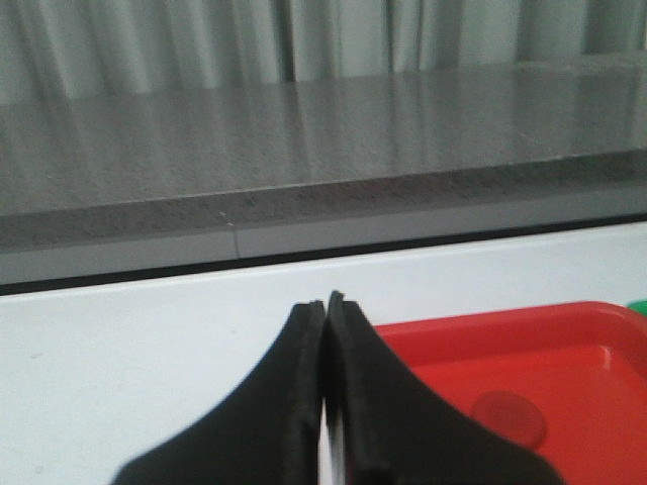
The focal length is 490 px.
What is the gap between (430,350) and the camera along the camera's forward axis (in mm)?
412

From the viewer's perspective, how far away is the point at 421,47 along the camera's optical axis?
1.131m

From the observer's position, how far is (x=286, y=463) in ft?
0.199

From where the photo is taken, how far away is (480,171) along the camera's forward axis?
0.555m

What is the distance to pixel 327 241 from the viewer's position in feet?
1.937

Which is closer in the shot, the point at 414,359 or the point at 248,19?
the point at 414,359

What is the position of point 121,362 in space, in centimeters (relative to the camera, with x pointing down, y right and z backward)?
(12.8, -18.1, -44.8)

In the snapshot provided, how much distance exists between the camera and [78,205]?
53.3 centimetres

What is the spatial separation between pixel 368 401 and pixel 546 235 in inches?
23.14

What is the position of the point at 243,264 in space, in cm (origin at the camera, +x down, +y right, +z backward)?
(5.3, -9.7, -59.5)

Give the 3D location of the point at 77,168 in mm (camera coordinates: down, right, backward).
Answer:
(-68, -322, -651)

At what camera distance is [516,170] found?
0.558 m

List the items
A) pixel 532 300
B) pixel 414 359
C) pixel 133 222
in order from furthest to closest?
pixel 133 222, pixel 532 300, pixel 414 359

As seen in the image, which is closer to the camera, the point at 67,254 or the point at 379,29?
the point at 67,254

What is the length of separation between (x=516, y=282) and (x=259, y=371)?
18.93 inches

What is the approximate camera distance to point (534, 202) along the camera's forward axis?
592mm

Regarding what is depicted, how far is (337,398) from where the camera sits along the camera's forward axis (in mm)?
93

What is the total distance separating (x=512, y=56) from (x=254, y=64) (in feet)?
1.953

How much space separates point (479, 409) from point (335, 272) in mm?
299

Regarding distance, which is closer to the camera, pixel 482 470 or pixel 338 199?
pixel 482 470

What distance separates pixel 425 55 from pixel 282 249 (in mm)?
737

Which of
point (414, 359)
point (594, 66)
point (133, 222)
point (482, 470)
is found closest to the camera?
point (482, 470)

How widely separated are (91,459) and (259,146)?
43.7 centimetres
